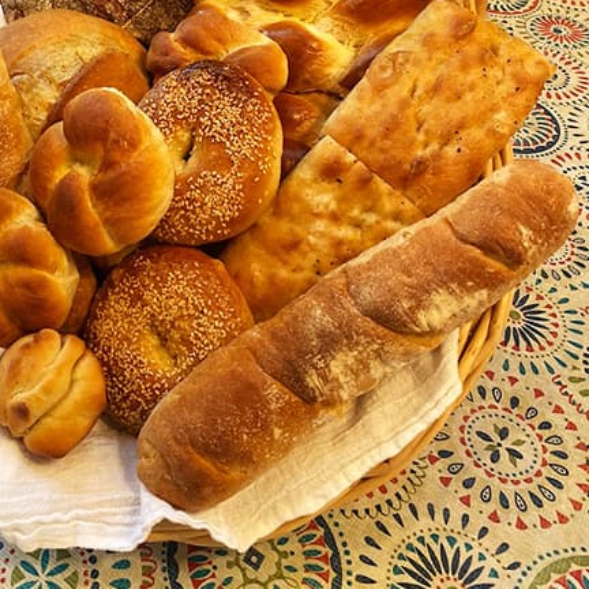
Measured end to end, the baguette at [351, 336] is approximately 34.0 cm.
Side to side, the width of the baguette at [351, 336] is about 7.5 cm.
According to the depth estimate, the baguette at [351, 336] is 87.7 cm from the camera.
